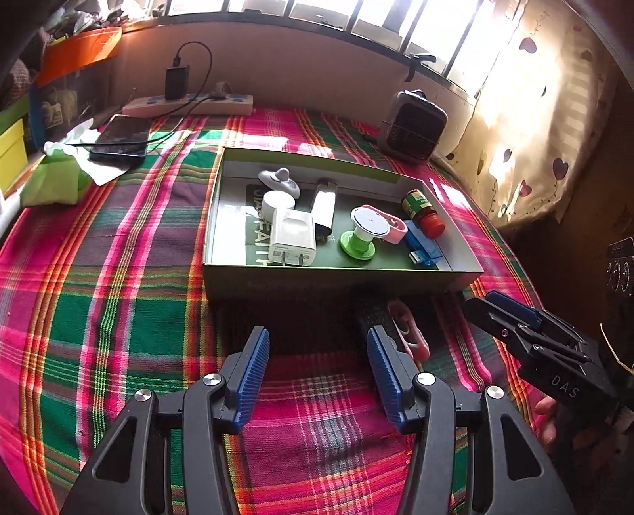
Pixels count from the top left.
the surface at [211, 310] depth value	143 mm.
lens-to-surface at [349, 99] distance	478 mm.
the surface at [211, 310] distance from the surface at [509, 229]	754 mm.
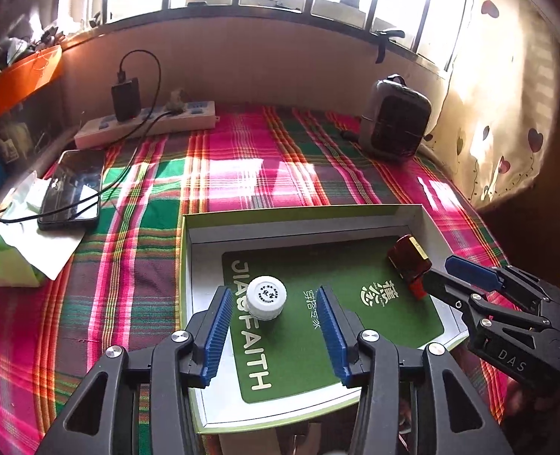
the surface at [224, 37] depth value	322 mm.
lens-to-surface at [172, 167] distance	256 mm.
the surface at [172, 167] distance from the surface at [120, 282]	158 mm.
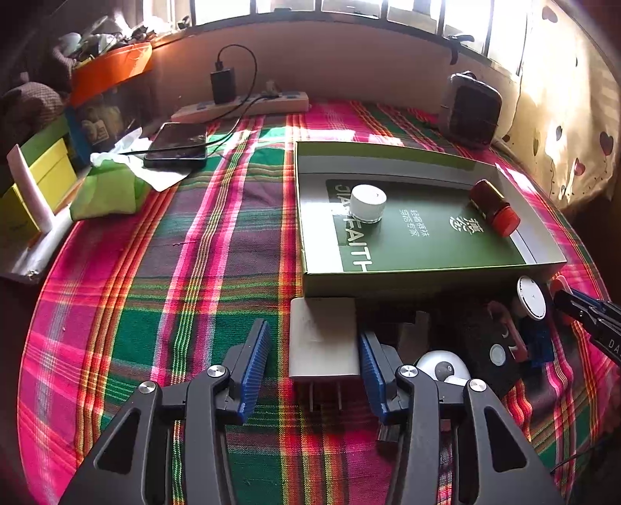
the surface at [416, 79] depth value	391 mm.
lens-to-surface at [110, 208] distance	172 mm.
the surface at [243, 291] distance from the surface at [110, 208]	176 mm.
